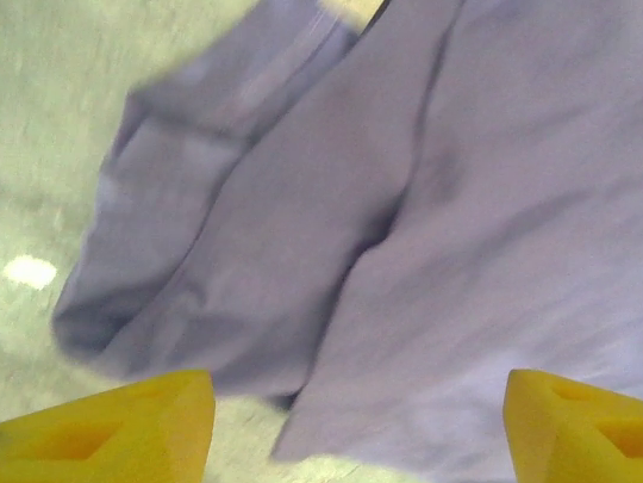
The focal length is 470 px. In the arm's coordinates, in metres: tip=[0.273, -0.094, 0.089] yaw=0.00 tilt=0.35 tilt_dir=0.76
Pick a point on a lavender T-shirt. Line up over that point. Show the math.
Lavender T-shirt: at (501, 233)
Spot straight below the gripper: (304, 277)
Error right in the picture ≈ 0.075 m
Error up in the picture ≈ 0.012 m
Picture right, in the arm's axes = (cos(yaw), sin(yaw)) = (cos(0.00), sin(0.00)) = (1.000, 0.000)
Picture up, in the arm's axes = (-sin(yaw), cos(yaw)) = (0.000, 1.000)
Move = error right * picture right + error up * picture up = 0.075 * (1.000, 0.000) + 0.012 * (0.000, 1.000) = (0.075, 0.012) m
Goal = tip + move = (0.273, -0.094) + (0.075, 0.012) = (0.348, -0.082) m
Distance to move = sqrt(0.075^2 + 0.012^2) = 0.076 m
Lined up before the move (within 0.02 m)? 0.076 >= 0.02, so no
